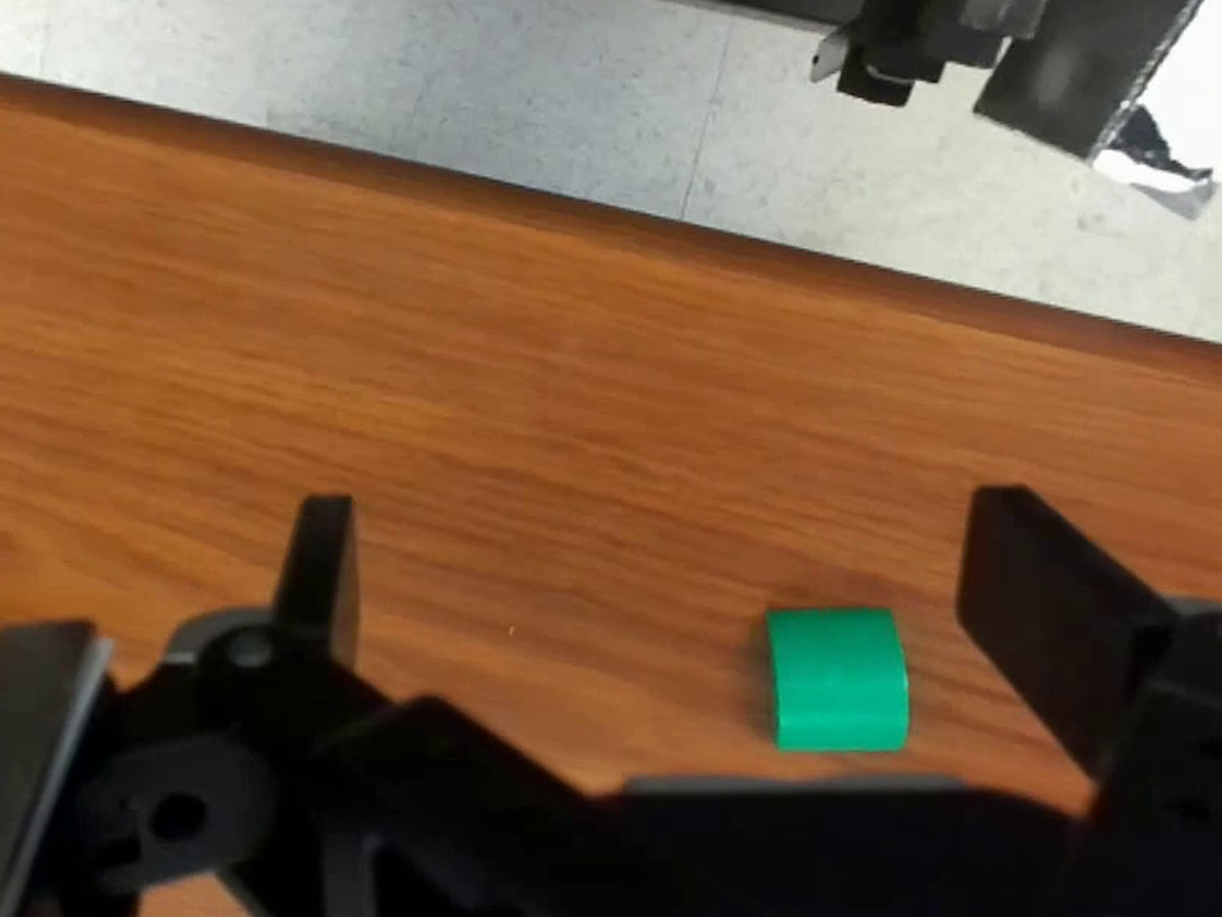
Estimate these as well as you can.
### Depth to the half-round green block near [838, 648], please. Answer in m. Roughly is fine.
0.27 m.

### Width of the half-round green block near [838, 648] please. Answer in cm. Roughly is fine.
3 cm.

